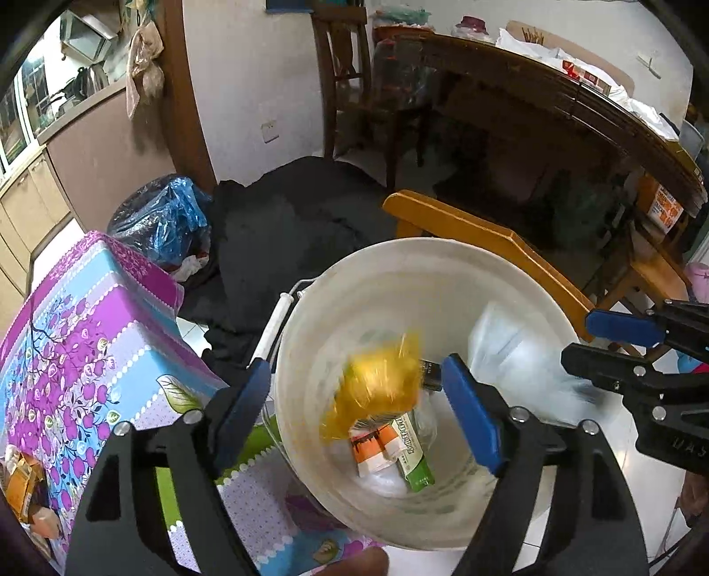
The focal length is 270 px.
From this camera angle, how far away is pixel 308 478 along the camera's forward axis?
5.06 inches

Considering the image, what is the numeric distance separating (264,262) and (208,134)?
22.51 inches

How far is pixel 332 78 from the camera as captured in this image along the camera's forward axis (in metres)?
1.020

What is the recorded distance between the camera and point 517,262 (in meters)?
0.252

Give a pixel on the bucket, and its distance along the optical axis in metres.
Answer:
(443, 266), 0.245 metres

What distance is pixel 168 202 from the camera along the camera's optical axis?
673mm

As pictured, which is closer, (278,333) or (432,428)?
(278,333)

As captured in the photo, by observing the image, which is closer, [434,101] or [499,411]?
[499,411]

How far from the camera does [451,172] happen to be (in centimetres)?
129.5

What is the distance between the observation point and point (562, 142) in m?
0.400

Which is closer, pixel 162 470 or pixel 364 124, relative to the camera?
pixel 162 470

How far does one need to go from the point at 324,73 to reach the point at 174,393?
141.9 centimetres

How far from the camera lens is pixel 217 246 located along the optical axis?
0.804m

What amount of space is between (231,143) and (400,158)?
0.956m

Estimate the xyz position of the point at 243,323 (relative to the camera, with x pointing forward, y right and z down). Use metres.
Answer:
(0.708, -0.317, 0.087)

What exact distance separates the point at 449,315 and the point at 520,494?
26.4 cm

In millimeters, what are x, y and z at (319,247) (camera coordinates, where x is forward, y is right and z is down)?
(744, -106, -126)

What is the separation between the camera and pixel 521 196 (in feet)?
2.761
